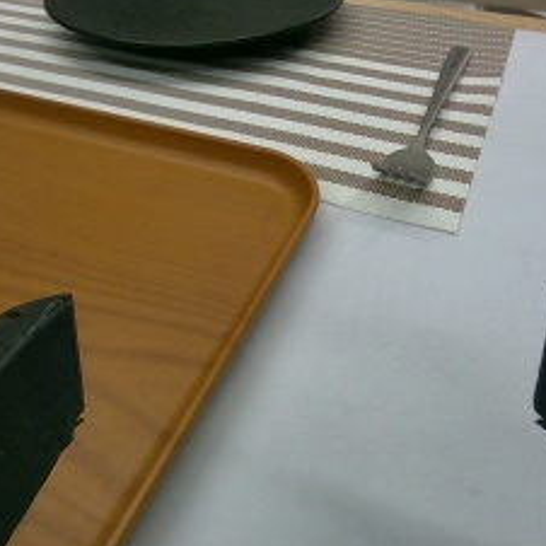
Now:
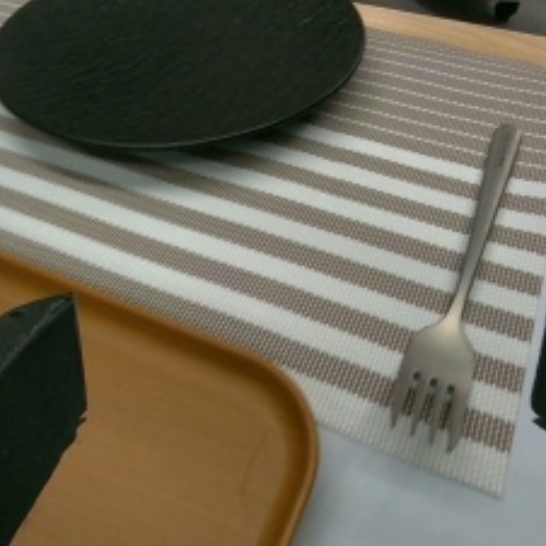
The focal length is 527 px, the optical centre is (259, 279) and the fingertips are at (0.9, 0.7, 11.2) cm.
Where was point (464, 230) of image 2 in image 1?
[425, 104]
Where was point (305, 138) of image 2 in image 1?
[300, 56]
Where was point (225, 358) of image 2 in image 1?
[246, 157]
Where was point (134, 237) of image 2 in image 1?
[166, 109]
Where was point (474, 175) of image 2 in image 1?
[433, 75]
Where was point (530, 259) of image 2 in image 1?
[477, 117]
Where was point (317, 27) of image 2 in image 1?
out of view
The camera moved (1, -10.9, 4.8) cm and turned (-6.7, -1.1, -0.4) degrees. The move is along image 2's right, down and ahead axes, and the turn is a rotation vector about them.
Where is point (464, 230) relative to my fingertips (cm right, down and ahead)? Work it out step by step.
Same point in image 1: (425, 104)
Lens distortion: small
With the camera's turn undone = (425, 104) rotated by (6.7, 1.1, 0.4) degrees = (446, 32)
Shift in y = 32 - 230 = -198 px
Pixels from centre = 32 - 279 = -247 px
Depth = (focal length * move down - pixels from centre * move ahead) / shift = (527 * (-10.9) - (-247) * 4.8) / (-198) = (-5744.3 - (-1185.6)) / (-198) = -4558.7 / (-198) = 23.0 cm
Right of the camera = (x - centre x) * depth / focal length = (464 - 259) * 23.0 / 527 = 8.9 cm
Down from the camera = (y - centre y) * depth / focal length = (230 - 279) * 23.0 / 527 = -2.1 cm
Offset = (right, down, depth) - fingertips = (8.9, -2.1, 23.0) - (0.9, 0.7, 11.2) = (8.0, -2.8, 11.8) cm
If I closed now, would that point be between the fingertips? no
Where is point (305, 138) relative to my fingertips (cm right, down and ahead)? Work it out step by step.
Same point in image 1: (300, 56)
Lens distortion: small
With the camera's turn undone = (300, 56) rotated by (6.7, 1.1, 0.4) degrees = (315, -21)
Shift in y = -21 - 138 = -159 px
Pixels from centre = -21 - 279 = -300 px
Depth = (focal length * move down - pixels from centre * move ahead) / shift = (527 * (-10.9) - (-300) * 4.8) / (-159) = (-5744.3 - (-1440)) / (-159) = -4304.3 / (-159) = 27.1 cm
Right of the camera = (x - centre x) * depth / focal length = (305 - 259) * 27.1 / 527 = 2.4 cm
Down from the camera = (y - centre y) * depth / focal length = (138 - 279) * 27.1 / 527 = -7.3 cm
Offset = (right, down, depth) - fingertips = (2.4, -7.3, 27.1) - (0.9, 0.7, 11.2) = (1.5, -8.0, 15.9) cm
If I closed now, would that point be between the fingertips? no
